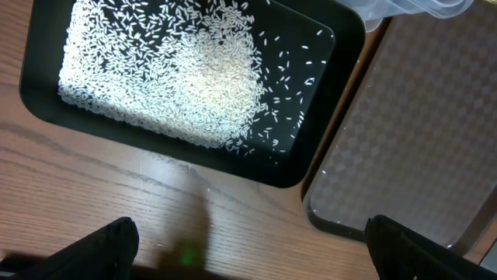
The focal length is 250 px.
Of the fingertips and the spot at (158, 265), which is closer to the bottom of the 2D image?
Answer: the spot at (158, 265)
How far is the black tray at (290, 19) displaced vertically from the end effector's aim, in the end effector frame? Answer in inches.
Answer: up by 2.7 inches
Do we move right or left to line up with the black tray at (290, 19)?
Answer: right
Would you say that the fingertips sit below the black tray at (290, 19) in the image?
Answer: yes
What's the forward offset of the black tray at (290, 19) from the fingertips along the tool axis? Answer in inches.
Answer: approx. 8.6 inches
